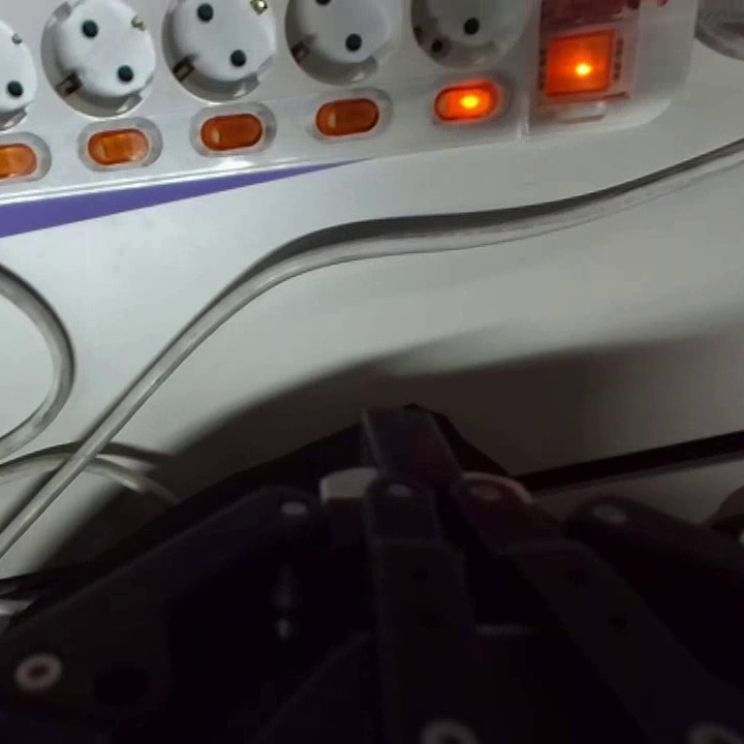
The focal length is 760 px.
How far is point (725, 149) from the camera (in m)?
0.30
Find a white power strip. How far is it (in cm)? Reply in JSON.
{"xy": [175, 134], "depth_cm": 26.9}
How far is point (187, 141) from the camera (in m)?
0.27
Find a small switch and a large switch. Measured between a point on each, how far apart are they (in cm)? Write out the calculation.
Small switch: at (467, 101), depth ≈ 26.4 cm
Large switch: at (578, 67), depth ≈ 26.0 cm
Difference in the image plane ≈ 3.8 cm
Depth difference = 26.4 − 26.0 = 0.4 cm
Straight-line distance = √(difference in the image plane² + depth difference²) = √(3.8² + 0.4²) = 3.8 cm
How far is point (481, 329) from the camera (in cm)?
34.4
